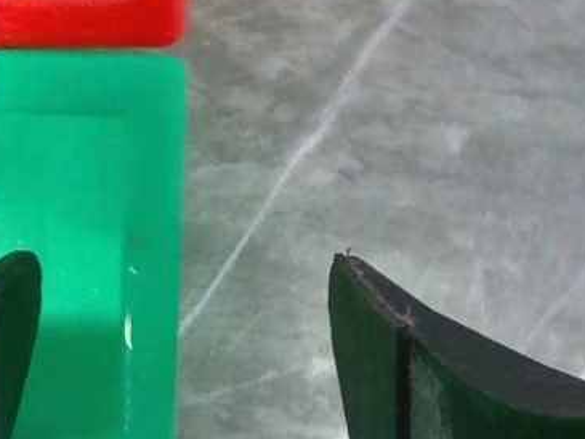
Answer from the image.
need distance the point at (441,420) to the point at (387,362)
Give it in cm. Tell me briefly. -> My estimate is 2.2 cm.
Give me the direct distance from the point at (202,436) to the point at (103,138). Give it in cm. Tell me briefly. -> Best guess: 9.6 cm.
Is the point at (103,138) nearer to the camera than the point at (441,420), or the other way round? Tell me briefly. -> Going with the point at (441,420).
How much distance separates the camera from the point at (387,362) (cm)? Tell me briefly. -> I'd estimate 10.2 cm.
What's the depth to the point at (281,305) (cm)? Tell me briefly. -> 21.0 cm from the camera.
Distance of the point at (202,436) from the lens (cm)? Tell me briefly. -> 21.4 cm.
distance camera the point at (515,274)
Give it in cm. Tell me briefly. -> Its depth is about 22.3 cm.
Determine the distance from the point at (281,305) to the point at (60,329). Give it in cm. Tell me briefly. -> roughly 6.5 cm
